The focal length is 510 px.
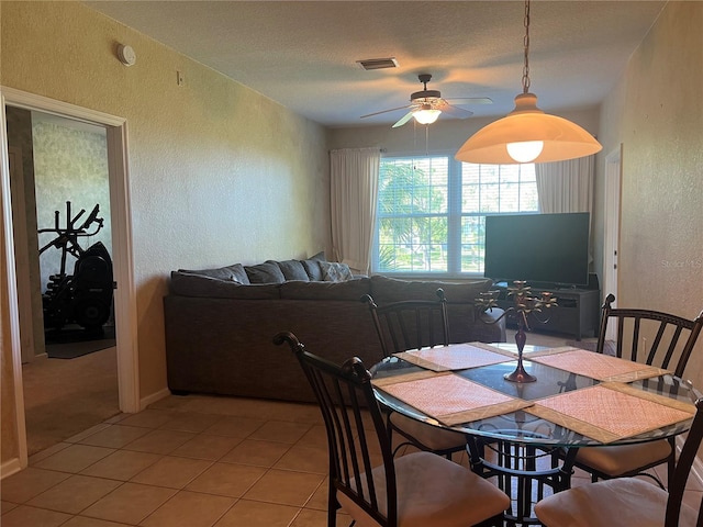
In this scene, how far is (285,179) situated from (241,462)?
3695 millimetres

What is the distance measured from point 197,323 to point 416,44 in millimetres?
2639

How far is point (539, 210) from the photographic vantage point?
6398 mm

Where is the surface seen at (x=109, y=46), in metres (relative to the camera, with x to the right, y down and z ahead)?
(-1.57, -1.40, 3.29)

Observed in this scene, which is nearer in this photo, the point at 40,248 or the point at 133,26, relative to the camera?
the point at 133,26

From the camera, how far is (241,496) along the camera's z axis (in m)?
2.42

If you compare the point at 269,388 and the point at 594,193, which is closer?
the point at 269,388

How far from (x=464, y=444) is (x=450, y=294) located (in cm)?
135

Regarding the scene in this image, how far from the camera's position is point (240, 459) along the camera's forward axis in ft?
9.21

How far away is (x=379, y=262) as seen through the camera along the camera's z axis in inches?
286

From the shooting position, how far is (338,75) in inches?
179

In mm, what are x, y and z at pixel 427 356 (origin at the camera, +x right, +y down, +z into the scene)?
(326, 397, 2172)

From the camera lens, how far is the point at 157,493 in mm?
2463

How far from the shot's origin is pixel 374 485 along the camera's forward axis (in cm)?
153

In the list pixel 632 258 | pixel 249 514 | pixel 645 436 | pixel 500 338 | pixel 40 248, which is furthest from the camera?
pixel 40 248

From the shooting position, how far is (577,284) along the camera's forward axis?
18.2 feet

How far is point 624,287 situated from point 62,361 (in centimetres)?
516

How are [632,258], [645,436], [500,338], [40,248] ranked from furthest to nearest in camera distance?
[40,248], [632,258], [500,338], [645,436]

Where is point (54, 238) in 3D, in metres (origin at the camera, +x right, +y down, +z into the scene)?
(-3.65, -0.30, 6.24)

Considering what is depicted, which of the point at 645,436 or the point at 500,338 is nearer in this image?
the point at 645,436

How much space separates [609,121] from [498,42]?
7.21ft

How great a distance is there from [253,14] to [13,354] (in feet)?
7.98

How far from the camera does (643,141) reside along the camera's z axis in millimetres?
3689
